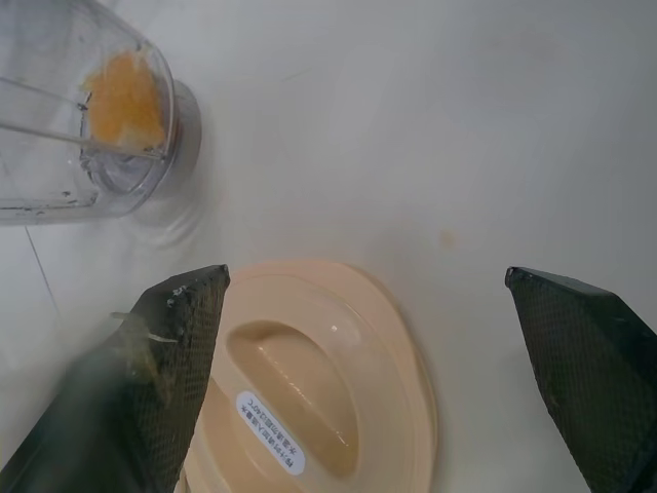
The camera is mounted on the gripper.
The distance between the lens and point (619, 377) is 0.062 m.
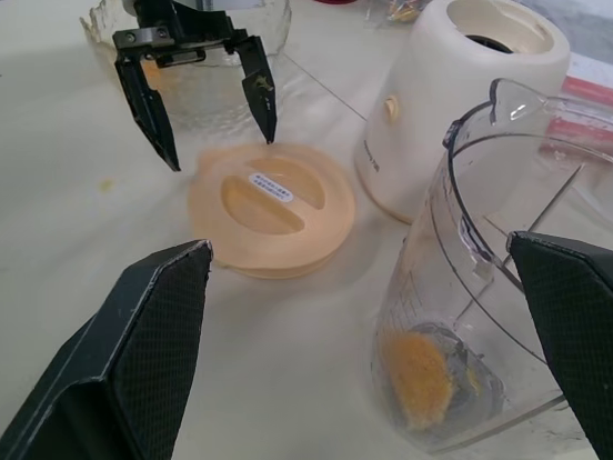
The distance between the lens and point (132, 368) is 0.062 m.
